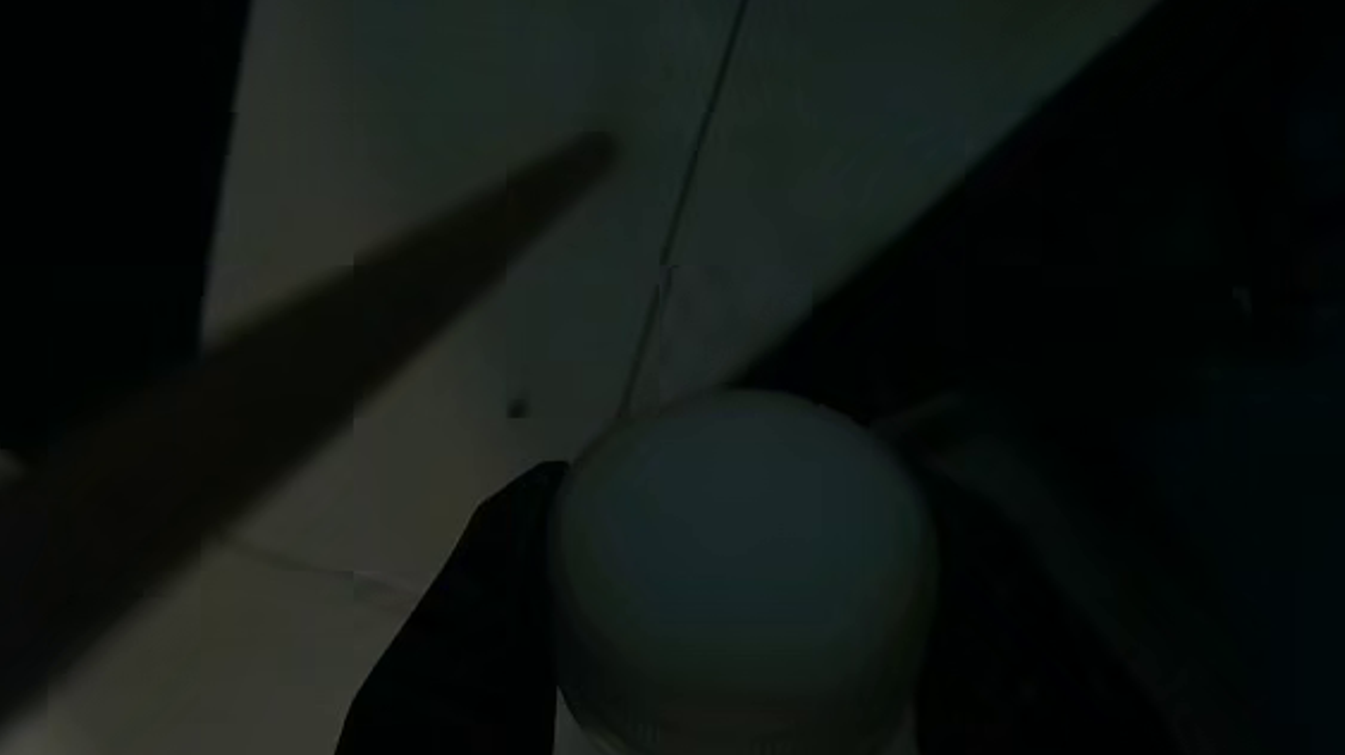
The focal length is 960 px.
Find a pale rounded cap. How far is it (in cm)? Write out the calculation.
Position in the image: (741, 569)
Endpoints: (555, 599), (932, 599)
Apparent span = 932 - 555 = 377 px
True span ≈ 3.3 cm
Depth = focal length * true span / apparent span = 960 * 3.3 / 377 = 8.4 cm
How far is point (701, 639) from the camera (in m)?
0.077
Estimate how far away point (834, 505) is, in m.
0.083
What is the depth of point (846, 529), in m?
0.082
